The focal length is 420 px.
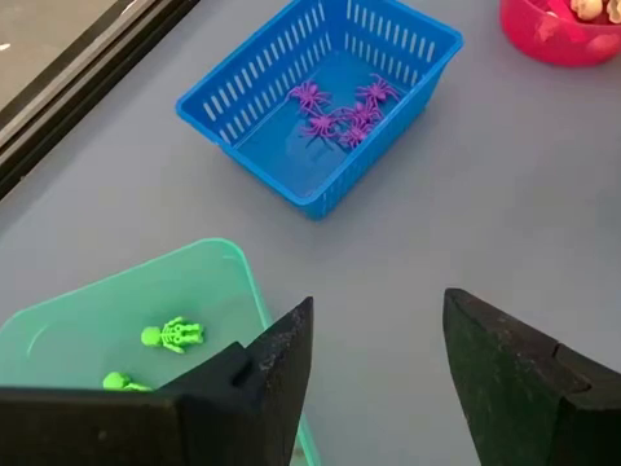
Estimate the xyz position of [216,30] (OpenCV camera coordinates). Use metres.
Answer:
(-0.080, -0.173, 0.362)

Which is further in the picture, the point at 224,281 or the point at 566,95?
the point at 566,95

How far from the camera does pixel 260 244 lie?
0.278 meters

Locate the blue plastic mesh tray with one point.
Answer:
[236, 105]

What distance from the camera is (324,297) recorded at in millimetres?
259

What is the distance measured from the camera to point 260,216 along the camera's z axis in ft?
0.940

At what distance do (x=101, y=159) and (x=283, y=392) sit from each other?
0.305m

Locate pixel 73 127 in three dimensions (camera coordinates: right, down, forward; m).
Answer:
(-0.186, -0.083, 0.337)

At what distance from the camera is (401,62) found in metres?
0.298

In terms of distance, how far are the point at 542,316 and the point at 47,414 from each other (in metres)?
0.258

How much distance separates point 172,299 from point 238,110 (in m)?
0.135

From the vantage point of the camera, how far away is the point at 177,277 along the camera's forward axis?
0.231m

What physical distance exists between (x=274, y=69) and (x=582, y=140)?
220 millimetres

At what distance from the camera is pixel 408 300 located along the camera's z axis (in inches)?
9.89

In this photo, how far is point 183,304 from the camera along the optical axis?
0.257m

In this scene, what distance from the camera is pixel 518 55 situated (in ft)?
1.033

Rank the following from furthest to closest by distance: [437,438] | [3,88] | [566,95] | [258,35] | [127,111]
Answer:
[3,88]
[127,111]
[566,95]
[258,35]
[437,438]

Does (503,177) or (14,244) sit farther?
(14,244)
